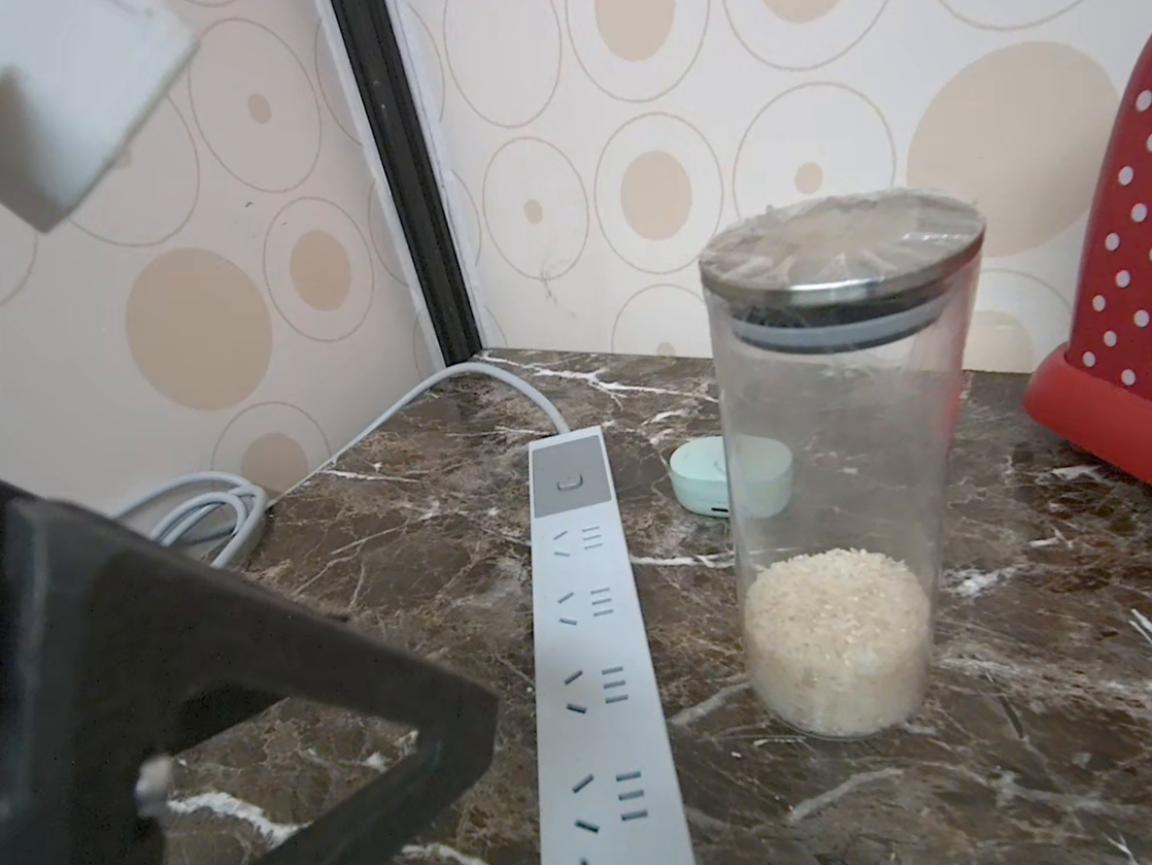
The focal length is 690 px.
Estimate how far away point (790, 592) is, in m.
0.217
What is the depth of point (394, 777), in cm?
11.3
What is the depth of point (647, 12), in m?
0.457
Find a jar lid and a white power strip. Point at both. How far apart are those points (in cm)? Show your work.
Jar lid: pixel (875, 245), depth ≈ 16.5 cm
White power strip: pixel (613, 812), depth ≈ 20.5 cm
Gap in the image plane ≈ 15.4 cm
Depth gap = 20.5 - 16.5 = 4.0 cm
Total distance = sqrt(gap in the image plane^2 + depth gap^2) = sqrt(15.4^2 + 4.0^2) = 15.9 cm
